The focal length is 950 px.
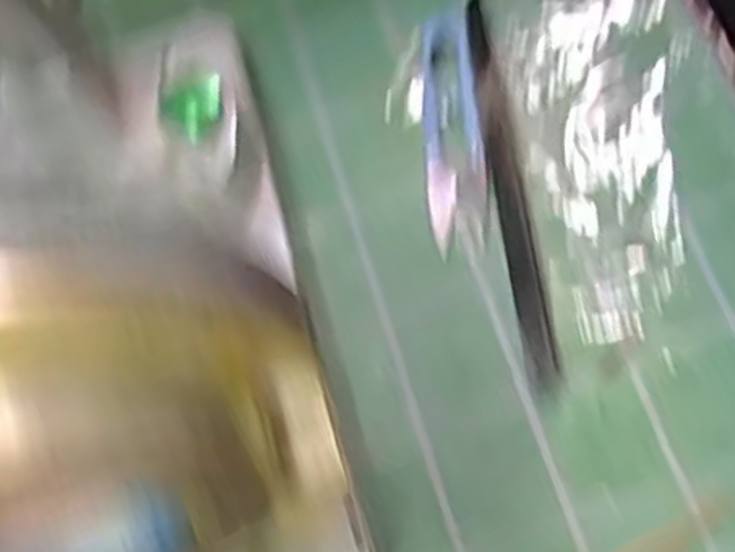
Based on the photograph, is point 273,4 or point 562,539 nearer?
point 562,539

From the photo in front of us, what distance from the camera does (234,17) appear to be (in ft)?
1.340

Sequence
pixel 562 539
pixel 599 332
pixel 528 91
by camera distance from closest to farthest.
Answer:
pixel 562 539
pixel 599 332
pixel 528 91

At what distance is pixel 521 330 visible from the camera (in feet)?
1.106

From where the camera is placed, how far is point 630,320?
1.081 ft

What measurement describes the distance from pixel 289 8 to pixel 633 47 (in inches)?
5.58

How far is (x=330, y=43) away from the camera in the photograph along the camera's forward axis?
41.0 cm

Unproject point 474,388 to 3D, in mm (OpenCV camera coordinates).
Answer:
(39, 40, 333)

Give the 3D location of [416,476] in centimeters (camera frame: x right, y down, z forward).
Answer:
(1.8, 7.0, 32.8)

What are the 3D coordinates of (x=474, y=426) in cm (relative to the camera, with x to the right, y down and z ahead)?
(3.8, 5.3, 32.7)

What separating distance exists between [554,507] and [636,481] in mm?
29

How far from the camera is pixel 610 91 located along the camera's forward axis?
372 mm

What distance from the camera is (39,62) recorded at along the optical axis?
14.31 inches

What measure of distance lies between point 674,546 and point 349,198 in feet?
0.604

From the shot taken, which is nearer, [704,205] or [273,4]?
[704,205]

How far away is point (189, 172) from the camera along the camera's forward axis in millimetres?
354

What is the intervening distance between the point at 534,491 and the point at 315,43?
209 millimetres

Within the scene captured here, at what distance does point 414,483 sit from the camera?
1.074ft

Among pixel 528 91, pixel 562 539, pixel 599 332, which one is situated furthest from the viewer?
pixel 528 91

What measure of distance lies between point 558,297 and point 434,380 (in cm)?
5.5

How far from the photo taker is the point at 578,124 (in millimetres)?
371

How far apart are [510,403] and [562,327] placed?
0.033 meters
